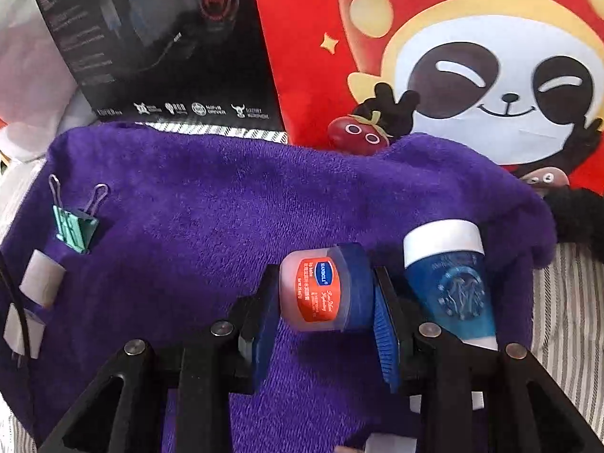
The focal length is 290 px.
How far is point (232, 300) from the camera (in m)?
0.131
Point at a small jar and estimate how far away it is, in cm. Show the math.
Pixel: (326, 287)
Edges: (324, 248), (328, 330)
Size in pixels = sqrt((328 - 324)^2 + (330 - 248)^2) = 82 px
Physical size ≈ 3.3 cm
Distance from the camera = focal length * physical size / size in pixels = 290 * 3.3 / 82 = 11.7 cm
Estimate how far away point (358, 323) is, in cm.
10.6
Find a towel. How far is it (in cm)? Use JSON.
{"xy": [194, 216], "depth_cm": 15.6}
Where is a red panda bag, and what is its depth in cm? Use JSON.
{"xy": [517, 18], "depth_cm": 7.7}
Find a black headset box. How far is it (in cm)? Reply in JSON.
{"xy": [131, 27], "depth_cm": 13.3}
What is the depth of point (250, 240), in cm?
14.6
